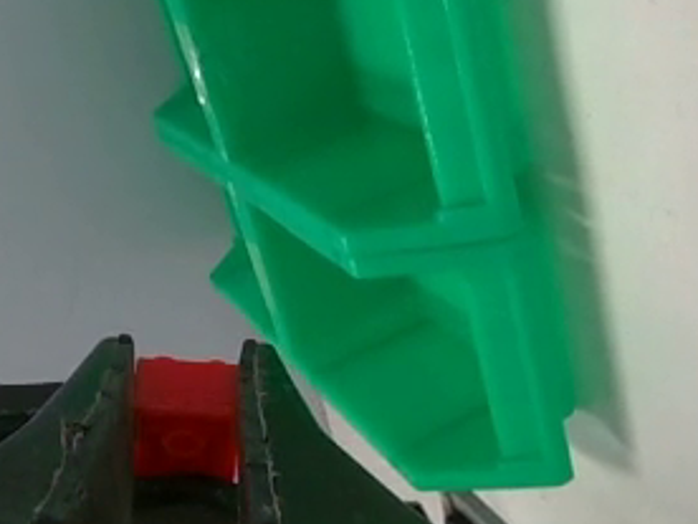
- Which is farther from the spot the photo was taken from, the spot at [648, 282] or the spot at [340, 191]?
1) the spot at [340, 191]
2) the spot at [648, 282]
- 1
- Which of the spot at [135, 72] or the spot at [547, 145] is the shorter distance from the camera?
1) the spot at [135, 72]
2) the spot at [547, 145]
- 2
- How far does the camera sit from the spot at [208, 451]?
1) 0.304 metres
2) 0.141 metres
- 2
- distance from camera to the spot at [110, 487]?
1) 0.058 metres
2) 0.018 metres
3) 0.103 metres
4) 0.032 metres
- 3
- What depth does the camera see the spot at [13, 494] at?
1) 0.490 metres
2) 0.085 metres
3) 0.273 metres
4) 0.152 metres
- 2
